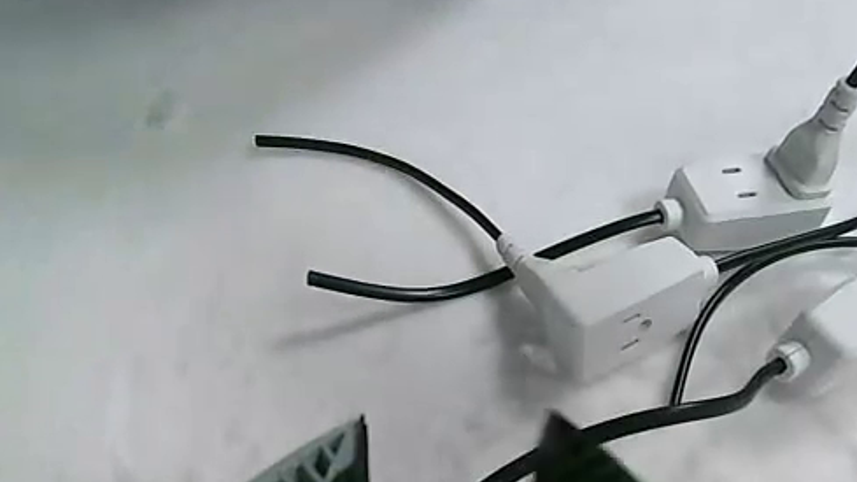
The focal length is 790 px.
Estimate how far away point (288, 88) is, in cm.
36.6
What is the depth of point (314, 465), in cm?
11.4
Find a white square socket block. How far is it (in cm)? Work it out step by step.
Position in the image: (735, 204)
Opposite edges: (744, 157), (753, 244)
Size in the image = sqrt((753 - 744)**2 + (244 - 157)**2) = 87 px
Physical size ~ 3.0 cm
Distance from the camera = focal length * physical size / size in the image = 790 * 3.0 / 87 = 27.2 cm
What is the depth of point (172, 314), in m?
0.285
